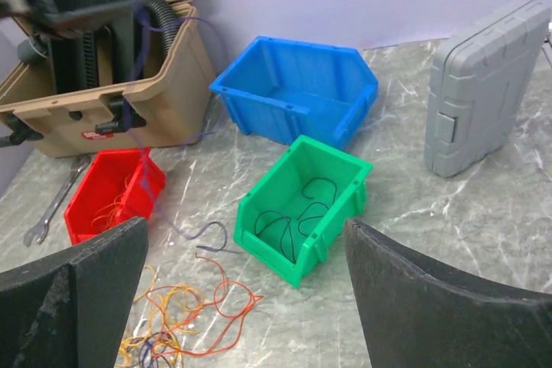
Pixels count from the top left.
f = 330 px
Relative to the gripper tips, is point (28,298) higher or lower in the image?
Lower
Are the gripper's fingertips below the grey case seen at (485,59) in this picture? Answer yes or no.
Yes
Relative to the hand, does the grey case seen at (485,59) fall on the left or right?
Right
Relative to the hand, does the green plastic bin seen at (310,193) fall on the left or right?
Right
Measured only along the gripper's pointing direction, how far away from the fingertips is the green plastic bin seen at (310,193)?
Approximately 24.0 cm
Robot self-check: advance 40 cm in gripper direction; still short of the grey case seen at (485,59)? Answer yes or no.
No
